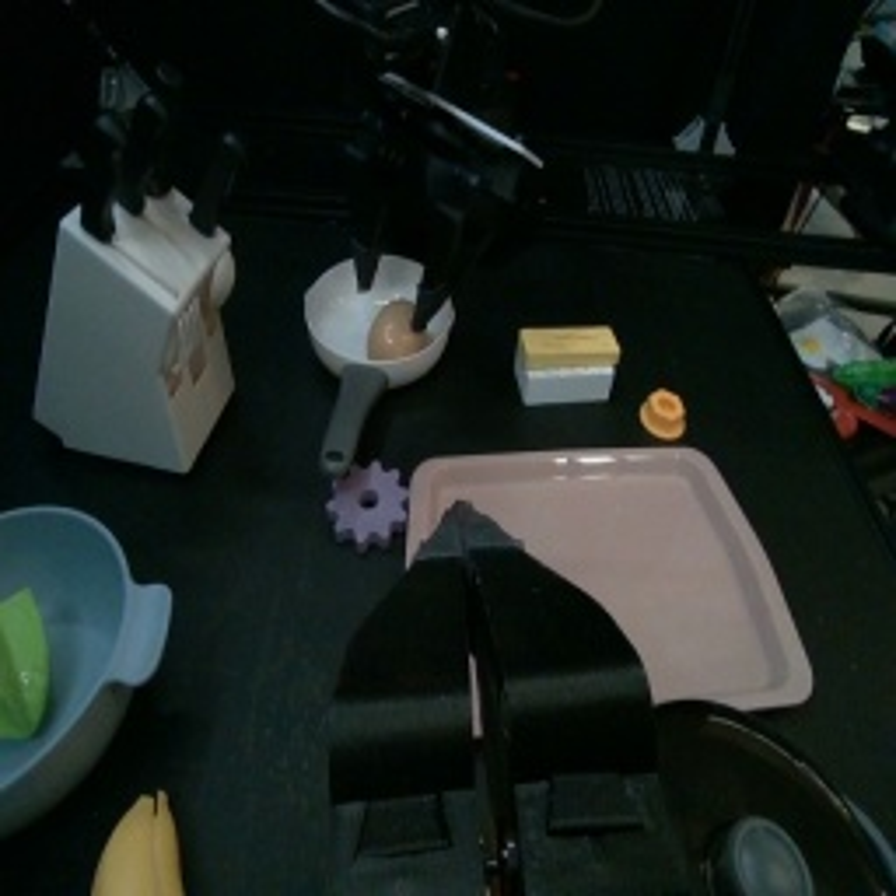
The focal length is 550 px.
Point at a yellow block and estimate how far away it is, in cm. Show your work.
Position in the image: (568, 355)
Edge pixels: (516, 365), (617, 365)
Size in pixels = 617 - 516 = 101 px
Actual size ≈ 7.5 cm
Depth = focal length · actual size / size in pixels = 550 · 7.5 / 101 = 40.8 cm
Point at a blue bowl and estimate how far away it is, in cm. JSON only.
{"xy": [82, 624], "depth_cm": 28.4}
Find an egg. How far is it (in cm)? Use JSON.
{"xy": [407, 327], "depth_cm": 40.1}
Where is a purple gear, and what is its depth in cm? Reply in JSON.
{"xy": [369, 512], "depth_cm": 34.0}
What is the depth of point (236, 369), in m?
0.42
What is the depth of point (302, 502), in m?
0.35
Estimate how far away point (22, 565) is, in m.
0.28
